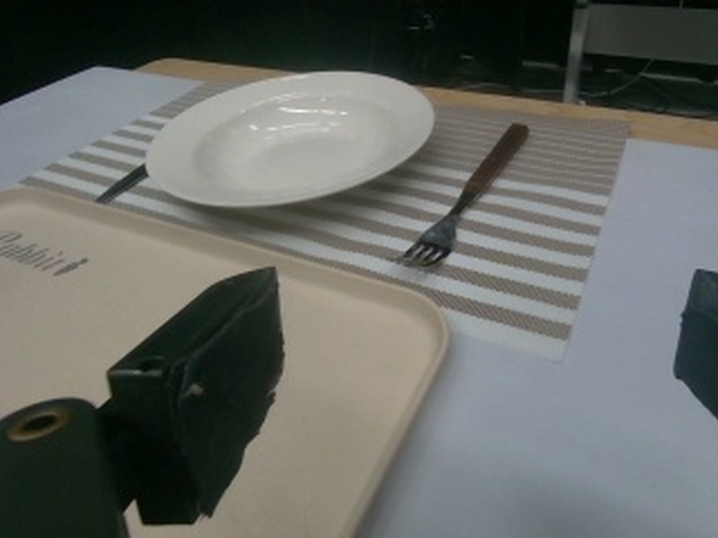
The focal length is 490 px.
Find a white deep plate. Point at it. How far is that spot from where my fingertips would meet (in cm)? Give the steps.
Where the fingertips would meet: pixel (468, 297), depth ≈ 11.2 cm
White deep plate: pixel (290, 135), depth ≈ 41.8 cm
Ahead = object depth − fingertip depth = 41.8 − 11.2 = 30.6 cm
Right of the fingertips ≈ -12.9 cm
Down from the fingertips ≈ -12.1 cm
Distance = √(ahead² + right² + down²) = √(30.6² + (-12.9)² + (-12.1)²) = 35.3 cm
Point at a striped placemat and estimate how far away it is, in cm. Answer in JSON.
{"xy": [539, 247], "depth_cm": 30.1}
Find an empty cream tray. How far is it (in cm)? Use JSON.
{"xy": [57, 303], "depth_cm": 28.5}
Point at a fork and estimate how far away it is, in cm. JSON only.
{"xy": [465, 198], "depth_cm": 33.9}
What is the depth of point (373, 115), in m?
0.407
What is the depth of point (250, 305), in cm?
7.8
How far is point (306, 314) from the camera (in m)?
0.267
